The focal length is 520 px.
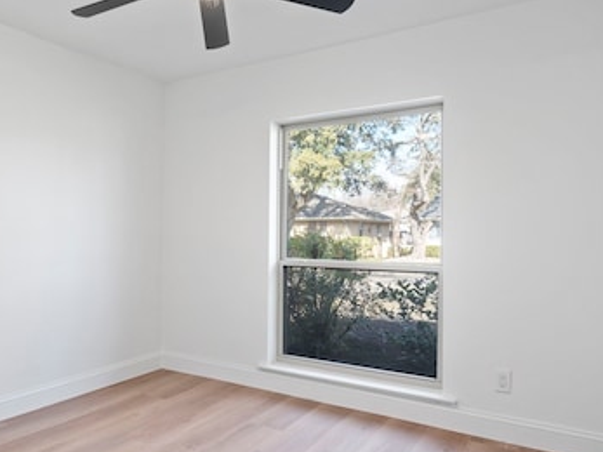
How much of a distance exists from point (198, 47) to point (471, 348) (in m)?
2.66

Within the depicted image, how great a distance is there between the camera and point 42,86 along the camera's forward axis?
130 inches

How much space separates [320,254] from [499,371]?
4.52 feet

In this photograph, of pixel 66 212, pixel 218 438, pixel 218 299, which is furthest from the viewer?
pixel 218 299

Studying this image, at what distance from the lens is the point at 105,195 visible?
3823 millimetres

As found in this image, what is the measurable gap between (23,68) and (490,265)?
318 cm

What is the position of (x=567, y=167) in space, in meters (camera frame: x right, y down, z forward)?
(1.40, -0.31, 3.12)

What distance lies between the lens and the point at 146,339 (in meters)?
4.21

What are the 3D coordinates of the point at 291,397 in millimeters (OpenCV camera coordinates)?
(-95, 1236, 3772)

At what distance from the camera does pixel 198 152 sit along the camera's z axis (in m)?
4.26

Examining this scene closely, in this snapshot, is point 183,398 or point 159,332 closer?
point 183,398

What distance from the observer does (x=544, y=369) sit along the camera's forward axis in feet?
10.3

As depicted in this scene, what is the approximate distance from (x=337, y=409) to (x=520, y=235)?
1577 millimetres

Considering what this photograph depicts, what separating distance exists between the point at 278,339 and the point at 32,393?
1.83m

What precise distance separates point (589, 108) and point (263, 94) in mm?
2060

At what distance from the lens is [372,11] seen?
3.20m

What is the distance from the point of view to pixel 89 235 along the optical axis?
12.1 ft

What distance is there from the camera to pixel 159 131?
4.37 meters

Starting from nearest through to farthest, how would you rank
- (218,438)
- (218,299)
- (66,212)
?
(218,438) < (66,212) < (218,299)

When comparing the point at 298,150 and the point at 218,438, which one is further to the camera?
the point at 298,150

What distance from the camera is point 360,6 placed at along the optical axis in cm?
313

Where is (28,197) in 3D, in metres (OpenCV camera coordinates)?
(-1.83, -0.19, 3.20)
